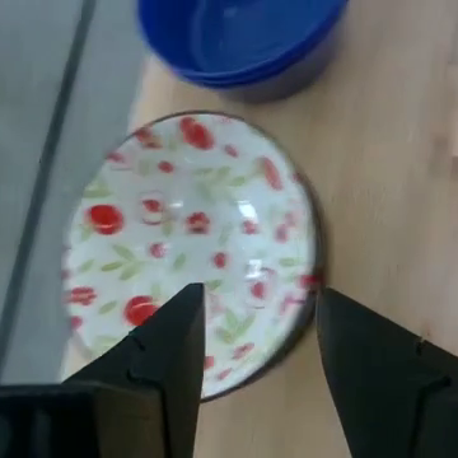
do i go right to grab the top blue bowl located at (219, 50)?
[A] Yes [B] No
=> B
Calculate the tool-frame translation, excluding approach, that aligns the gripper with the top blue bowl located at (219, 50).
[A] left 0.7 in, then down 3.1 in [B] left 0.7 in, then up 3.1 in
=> B
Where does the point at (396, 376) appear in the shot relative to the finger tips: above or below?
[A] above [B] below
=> B
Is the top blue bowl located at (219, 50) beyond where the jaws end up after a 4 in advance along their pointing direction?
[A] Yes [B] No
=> A
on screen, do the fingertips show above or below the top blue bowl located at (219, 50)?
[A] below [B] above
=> A
